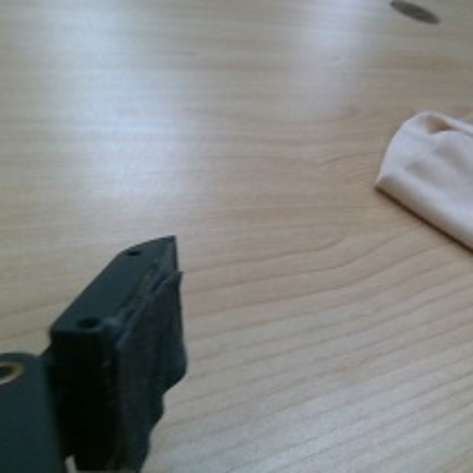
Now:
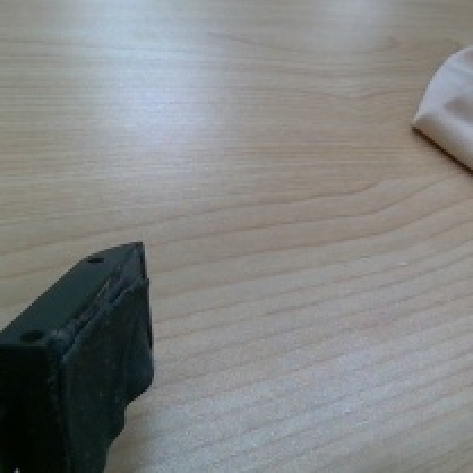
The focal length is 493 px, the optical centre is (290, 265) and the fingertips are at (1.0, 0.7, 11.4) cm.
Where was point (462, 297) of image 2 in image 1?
[423, 341]
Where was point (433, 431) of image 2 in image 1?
[399, 464]
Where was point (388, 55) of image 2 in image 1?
[349, 122]
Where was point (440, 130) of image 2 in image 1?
[401, 187]
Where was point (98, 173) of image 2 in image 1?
[87, 239]
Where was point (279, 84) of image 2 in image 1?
[251, 152]
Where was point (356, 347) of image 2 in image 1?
[326, 390]
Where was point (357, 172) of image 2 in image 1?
[325, 230]
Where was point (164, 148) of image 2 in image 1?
[147, 214]
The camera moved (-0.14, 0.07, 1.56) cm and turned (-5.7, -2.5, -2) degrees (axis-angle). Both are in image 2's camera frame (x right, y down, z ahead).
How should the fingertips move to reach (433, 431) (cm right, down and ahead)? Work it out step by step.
Match in image 1: (399, 464)
Lens distortion: small
Without the rotation = (399, 464) rotated by (5.7, 2.5, 2) degrees = (412, 415)
Shift in x = 412 - 433 = -21 px
Pixels from centre = 412 - 290 = 122 px
Depth = (focal length * move right - pixels from centre * move ahead) / shift = (493 * (-0.14) - 122 * 1.56) / (-21) = (-69.02 - 190.32) / (-21) = -259.34 / (-21) = 12.3 cm
Right of the camera = (x - centre x) * depth / focal length = (433 - 290) * 12.3 / 493 = 3.6 cm
Down from the camera = (y - centre y) * depth / focal length = (431 - 265) * 12.3 / 493 = 4.1 cm
From the fingertips = (right, down, depth) - fingertips = (3.6, 4.1, 12.3) - (1.0, 0.7, 11.4) = (2.6, 3.4, 0.9) cm
Between the fingers? no
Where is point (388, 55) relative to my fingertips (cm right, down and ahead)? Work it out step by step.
Match in image 1: (349, 122)
Lens distortion: small
Without the rotation = (349, 122) rotated by (5.7, 2.5, 2) degrees = (379, 69)
Shift in y = 69 - 55 = 14 px
Pixels from centre = 69 - 265 = -196 px
Depth = (focal length * move down - pixels from centre * move ahead) / shift = (493 * 0.07 - (-196) * 1.56) / 14 = (34.51 - (-305.76)) / 14 = 340.27 / 14 = 24.3 cm
Right of the camera = (x - centre x) * depth / focal length = (388 - 290) * 24.3 / 493 = 4.8 cm
Down from the camera = (y - centre y) * depth / focal length = (55 - 265) * 24.3 / 493 = -10.4 cm
From the fingertips = (right, down, depth) - fingertips = (4.8, -10.4, 24.3) - (1.0, 0.7, 11.4) = (3.8, -11.1, 12.9) cm
Between the fingers? no
